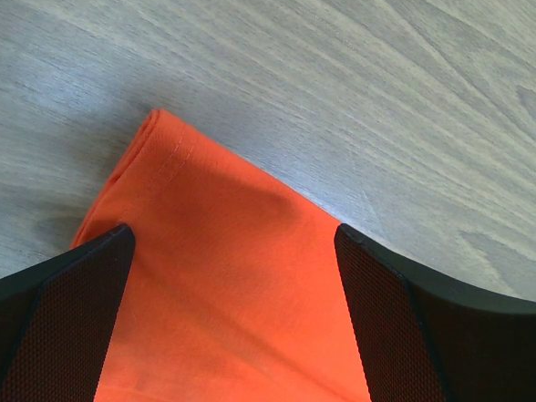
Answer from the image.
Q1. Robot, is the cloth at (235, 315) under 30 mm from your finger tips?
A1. no

